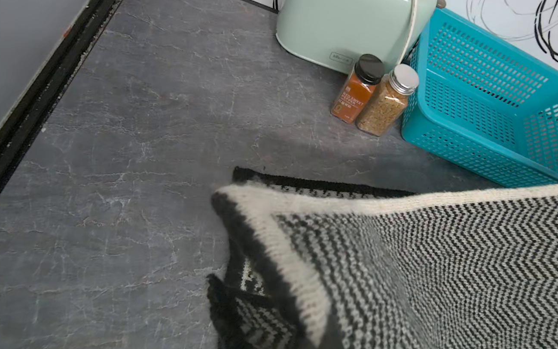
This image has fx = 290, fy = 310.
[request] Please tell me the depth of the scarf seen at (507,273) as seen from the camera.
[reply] ~15.0cm
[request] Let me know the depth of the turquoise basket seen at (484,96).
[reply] ~55.8cm
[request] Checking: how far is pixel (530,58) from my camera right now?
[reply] ~48.1cm
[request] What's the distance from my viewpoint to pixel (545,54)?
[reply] ~51.7cm
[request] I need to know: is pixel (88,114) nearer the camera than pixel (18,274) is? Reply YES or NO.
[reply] NO
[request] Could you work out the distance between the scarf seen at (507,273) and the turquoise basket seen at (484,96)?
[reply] ~55.4cm
